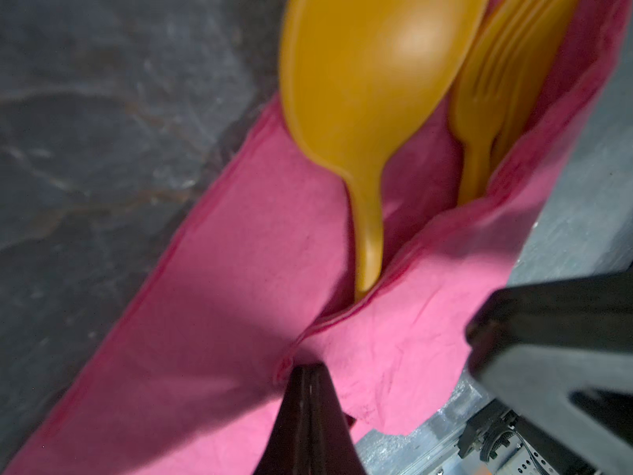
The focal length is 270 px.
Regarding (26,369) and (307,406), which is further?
(307,406)

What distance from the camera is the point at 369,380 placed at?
109 mm

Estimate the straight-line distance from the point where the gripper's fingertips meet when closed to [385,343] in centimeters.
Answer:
3.2

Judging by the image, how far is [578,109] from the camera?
7.0 cm

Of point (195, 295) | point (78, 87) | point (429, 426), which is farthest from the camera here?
point (429, 426)

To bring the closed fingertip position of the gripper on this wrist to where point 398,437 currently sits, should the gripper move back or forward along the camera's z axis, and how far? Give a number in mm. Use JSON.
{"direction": "forward", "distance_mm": 95}

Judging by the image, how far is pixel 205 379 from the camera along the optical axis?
0.237 feet

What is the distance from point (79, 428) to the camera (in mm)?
60

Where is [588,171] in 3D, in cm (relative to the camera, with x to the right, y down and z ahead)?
(14.3, -3.2, 14.3)

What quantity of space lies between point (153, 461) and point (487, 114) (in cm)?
12.9

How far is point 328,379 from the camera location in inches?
3.32

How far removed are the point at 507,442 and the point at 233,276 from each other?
39.9 centimetres

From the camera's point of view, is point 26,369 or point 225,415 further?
point 225,415

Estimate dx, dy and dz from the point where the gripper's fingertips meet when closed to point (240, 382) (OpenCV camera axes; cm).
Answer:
(-1.9, -0.8, -1.7)

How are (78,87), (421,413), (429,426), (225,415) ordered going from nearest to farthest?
(78,87)
(225,415)
(421,413)
(429,426)

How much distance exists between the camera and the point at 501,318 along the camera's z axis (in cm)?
5.1

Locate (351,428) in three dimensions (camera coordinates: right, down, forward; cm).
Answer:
(1.6, 8.1, 12.4)

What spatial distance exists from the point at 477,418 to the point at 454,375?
0.197 m

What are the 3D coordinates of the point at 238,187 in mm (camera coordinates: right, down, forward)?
(-16, -10, 54)

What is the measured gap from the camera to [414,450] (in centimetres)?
22.7

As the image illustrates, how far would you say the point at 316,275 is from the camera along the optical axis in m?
0.075

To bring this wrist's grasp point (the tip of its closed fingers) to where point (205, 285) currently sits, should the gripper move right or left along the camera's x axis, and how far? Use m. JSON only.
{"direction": "left", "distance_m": 0.021}

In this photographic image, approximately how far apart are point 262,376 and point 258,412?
0.015m

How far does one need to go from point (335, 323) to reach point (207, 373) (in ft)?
0.126

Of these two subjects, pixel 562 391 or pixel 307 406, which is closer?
pixel 562 391

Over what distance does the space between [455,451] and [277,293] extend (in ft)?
1.139

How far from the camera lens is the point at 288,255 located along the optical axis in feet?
0.220
